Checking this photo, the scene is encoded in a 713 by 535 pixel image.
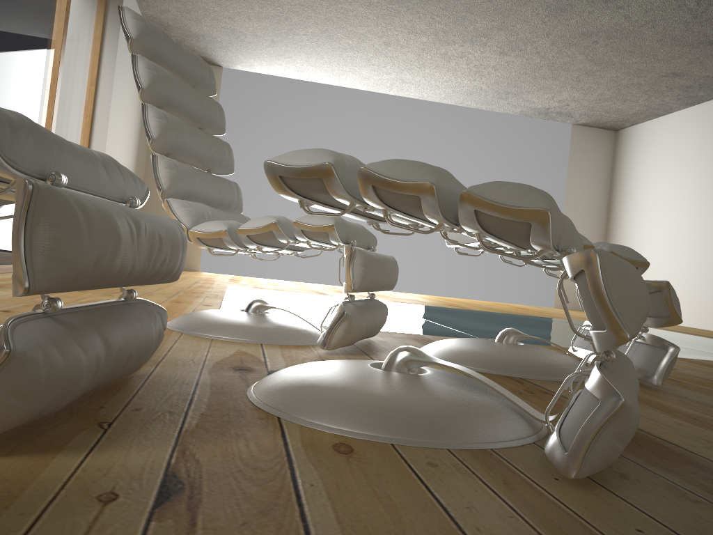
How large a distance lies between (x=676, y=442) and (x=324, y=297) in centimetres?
367

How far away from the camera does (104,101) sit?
16.7ft

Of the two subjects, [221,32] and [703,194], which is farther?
[703,194]

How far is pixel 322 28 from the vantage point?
5817 mm

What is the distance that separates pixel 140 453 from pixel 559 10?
199 inches

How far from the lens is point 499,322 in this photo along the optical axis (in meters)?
3.92

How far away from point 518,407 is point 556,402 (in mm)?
344

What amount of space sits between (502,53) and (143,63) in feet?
15.6

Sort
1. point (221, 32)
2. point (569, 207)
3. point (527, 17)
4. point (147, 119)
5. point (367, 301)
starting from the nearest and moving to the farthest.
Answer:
point (147, 119)
point (367, 301)
point (527, 17)
point (221, 32)
point (569, 207)

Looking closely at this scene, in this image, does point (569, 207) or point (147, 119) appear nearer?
point (147, 119)

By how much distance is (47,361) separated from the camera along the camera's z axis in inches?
27.6

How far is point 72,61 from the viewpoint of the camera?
14.6 feet

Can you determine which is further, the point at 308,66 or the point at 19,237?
the point at 308,66

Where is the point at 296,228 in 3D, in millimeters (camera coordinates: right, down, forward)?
(-168, -56, 1720)

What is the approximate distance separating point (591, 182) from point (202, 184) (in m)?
7.25

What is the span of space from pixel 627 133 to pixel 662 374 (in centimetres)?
718

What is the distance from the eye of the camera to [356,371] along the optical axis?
1092 millimetres

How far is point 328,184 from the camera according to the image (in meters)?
0.95

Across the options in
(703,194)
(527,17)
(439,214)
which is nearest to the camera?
(439,214)

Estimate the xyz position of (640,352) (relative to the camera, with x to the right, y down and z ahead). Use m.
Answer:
(0.81, 0.30, 1.76)

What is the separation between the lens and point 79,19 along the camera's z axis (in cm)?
447

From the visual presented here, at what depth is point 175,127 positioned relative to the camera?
1921 mm

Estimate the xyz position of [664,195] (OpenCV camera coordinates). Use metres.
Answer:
(3.60, -0.63, 7.21)
